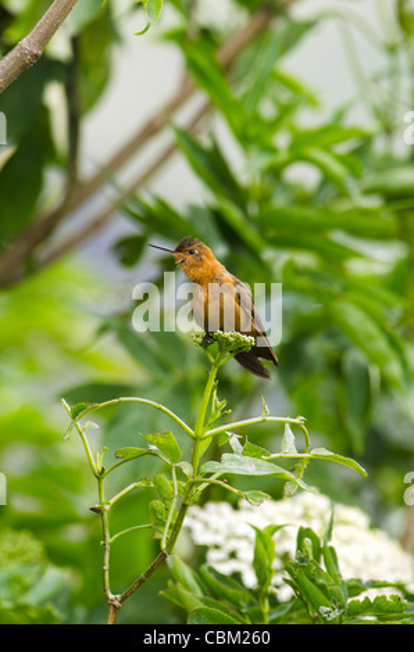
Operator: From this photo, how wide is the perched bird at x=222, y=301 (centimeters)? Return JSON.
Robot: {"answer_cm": 3.6}
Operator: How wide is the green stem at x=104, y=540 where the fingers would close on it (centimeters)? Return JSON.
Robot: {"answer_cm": 0.4}
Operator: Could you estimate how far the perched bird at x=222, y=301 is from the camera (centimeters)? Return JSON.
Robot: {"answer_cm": 69.0}
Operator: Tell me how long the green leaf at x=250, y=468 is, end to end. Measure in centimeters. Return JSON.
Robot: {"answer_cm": 6.0}
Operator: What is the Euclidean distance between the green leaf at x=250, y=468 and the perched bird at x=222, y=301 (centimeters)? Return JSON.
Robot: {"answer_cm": 10.1}
